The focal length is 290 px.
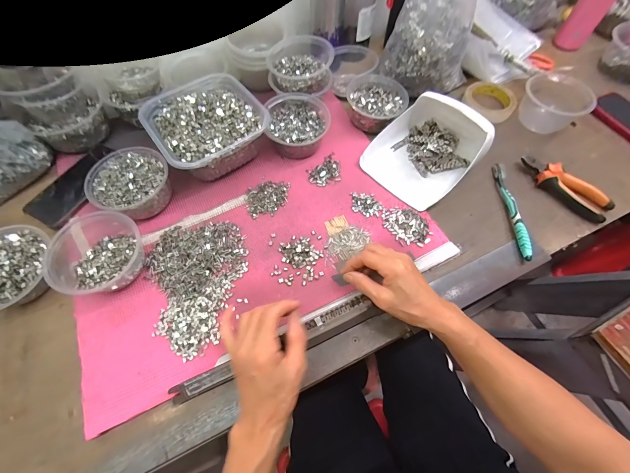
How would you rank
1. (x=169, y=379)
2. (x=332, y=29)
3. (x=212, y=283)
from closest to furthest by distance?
(x=169, y=379) < (x=212, y=283) < (x=332, y=29)

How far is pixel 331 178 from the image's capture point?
49.5cm

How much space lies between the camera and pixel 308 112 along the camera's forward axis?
51.7cm

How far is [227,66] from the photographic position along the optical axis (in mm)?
553

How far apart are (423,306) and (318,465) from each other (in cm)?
36.7

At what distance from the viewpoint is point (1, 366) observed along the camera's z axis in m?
0.370

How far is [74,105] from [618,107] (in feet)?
3.410

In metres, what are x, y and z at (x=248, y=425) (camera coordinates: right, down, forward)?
(-0.066, 0.189, 0.289)

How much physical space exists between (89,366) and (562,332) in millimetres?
752

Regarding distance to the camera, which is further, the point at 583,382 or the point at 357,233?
the point at 583,382

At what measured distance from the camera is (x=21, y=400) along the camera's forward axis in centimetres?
35.4

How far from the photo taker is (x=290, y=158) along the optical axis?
20.40 inches

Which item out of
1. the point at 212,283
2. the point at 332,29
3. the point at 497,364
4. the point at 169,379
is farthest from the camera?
the point at 332,29

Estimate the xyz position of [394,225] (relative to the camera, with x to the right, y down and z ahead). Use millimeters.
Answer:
(124, -17, 450)

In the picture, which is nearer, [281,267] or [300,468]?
[281,267]

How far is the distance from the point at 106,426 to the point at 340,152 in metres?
0.505

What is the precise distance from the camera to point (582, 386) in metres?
0.490

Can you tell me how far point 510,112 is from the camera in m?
0.579

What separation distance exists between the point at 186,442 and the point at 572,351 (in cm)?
60.2

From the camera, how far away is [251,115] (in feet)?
1.544

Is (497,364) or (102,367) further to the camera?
(102,367)

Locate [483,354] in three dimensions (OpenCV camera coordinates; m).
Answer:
(0.184, 0.129, 0.317)

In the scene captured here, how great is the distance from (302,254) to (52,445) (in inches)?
14.40
